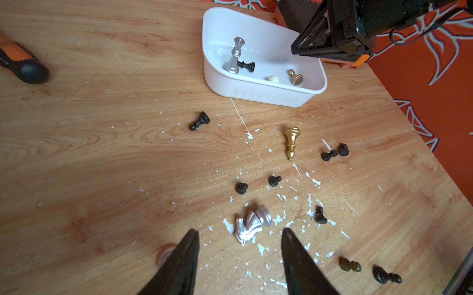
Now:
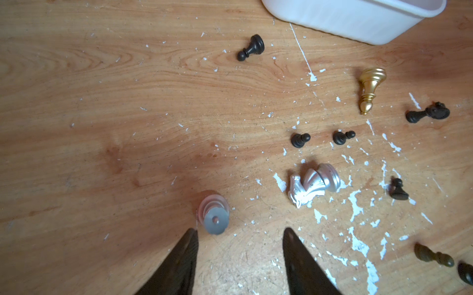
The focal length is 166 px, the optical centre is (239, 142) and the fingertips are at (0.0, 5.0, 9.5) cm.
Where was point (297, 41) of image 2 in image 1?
[237, 110]
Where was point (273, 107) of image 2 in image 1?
[220, 164]
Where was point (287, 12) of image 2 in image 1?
[226, 92]
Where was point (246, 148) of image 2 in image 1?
[199, 201]
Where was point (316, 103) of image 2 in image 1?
[253, 155]
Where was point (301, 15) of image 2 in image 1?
[236, 93]
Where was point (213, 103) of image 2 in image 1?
[170, 167]
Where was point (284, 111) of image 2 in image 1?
[229, 166]
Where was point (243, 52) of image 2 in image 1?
[193, 125]
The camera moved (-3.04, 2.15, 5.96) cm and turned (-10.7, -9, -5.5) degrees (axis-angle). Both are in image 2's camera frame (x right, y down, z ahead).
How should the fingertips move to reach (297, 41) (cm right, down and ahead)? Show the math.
Match in image 1: (237, 110)
Lens distortion: small, but non-square pixels can throw off triangulation
Depth by eye ~ 23.0 cm
Right of the camera ~ 8.1 cm
Down from the camera ~ -13.2 cm
From the fingertips = (right, down, depth) - fingertips = (8.1, -13.2, 23.0) - (0.0, 5.0, 9.5) = (8.1, -18.2, 13.5) cm
If I closed now, would that point be between the fingertips? no
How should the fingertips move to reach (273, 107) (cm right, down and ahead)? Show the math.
Match in image 1: (220, 164)
Lens distortion: small
With the camera's turn undone = (220, 164) rotated by (10.7, 9, 5.5) degrees = (246, 132)
Shift in x = 246 - 273 = -27 px
Pixels from centre = 246 - 239 = 7 px
Depth = (focal length * move right - pixels from centre * move ahead) / shift = (166 * (-3.04) - 7 * 5.96) / (-27) = (-504.64 - 41.72) / (-27) = -546.36 / (-27) = 20.2 cm
Right of the camera ~ 4.2 cm
Down from the camera ~ -4.0 cm
From the fingertips = (right, down, depth) - fingertips = (4.2, -4.0, 20.2) - (0.0, 5.0, 9.5) = (4.2, -9.0, 10.7) cm
If I closed now, would that point be between the fingertips? no
